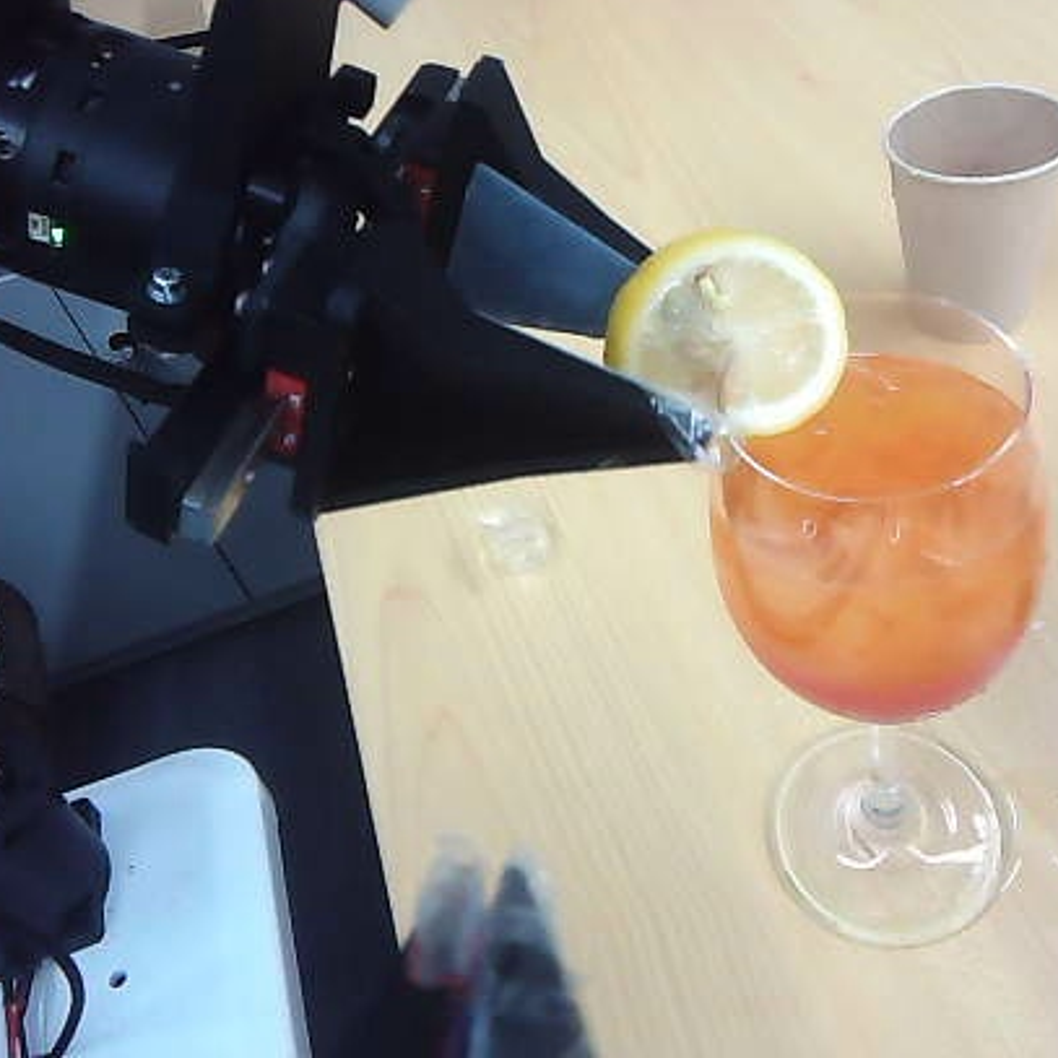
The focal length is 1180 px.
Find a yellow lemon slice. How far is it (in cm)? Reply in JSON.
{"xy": [734, 328], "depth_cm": 25.1}
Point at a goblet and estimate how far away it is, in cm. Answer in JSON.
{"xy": [879, 510], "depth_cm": 23.3}
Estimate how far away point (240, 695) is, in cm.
135.9
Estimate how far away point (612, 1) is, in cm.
84.4
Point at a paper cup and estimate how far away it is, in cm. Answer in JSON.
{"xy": [978, 191], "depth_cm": 46.8}
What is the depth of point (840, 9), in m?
0.78
